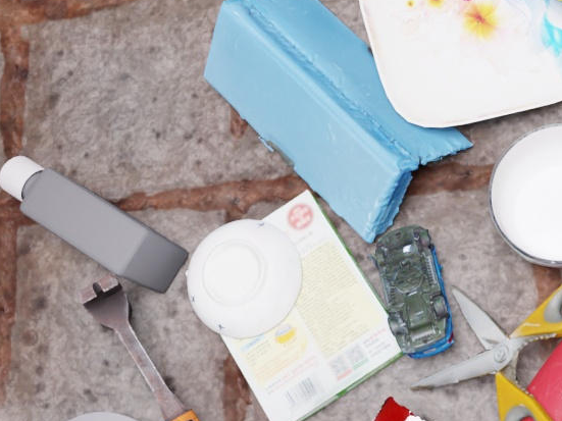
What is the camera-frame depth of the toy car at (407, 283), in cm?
77.6
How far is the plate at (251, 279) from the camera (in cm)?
79.2
